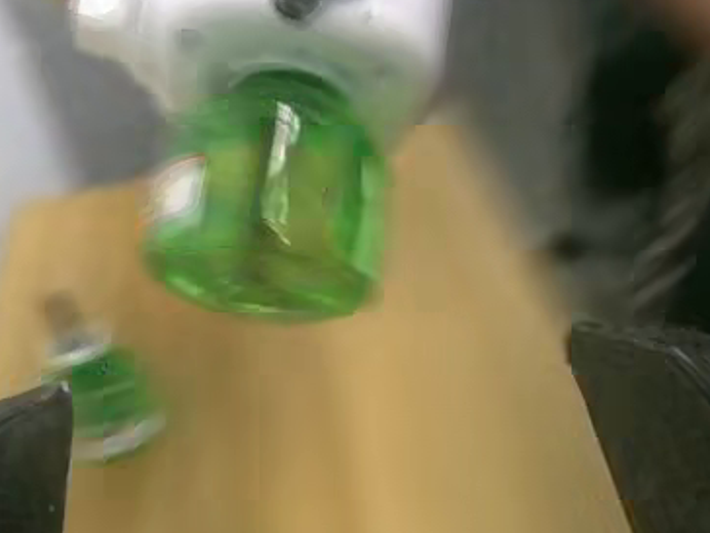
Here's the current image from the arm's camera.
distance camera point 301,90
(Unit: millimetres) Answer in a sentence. Seen from the camera, point 301,90 lies at a depth of 151 millimetres.
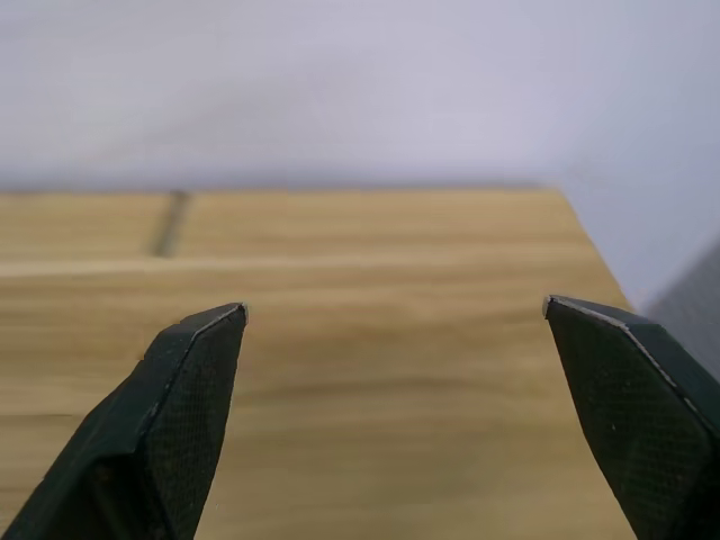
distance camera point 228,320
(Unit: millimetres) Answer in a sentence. Seen from the camera, point 228,320 lies at a depth of 91 millimetres.
